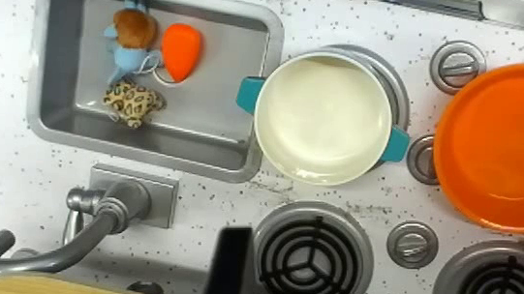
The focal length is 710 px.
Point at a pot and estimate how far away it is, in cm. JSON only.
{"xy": [327, 132], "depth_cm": 68.5}
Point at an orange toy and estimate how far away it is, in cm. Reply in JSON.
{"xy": [181, 39], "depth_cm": 74.1}
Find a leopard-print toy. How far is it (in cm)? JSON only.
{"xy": [134, 102], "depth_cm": 77.0}
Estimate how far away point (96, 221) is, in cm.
61.5
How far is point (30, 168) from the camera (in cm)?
76.8
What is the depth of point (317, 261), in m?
0.735
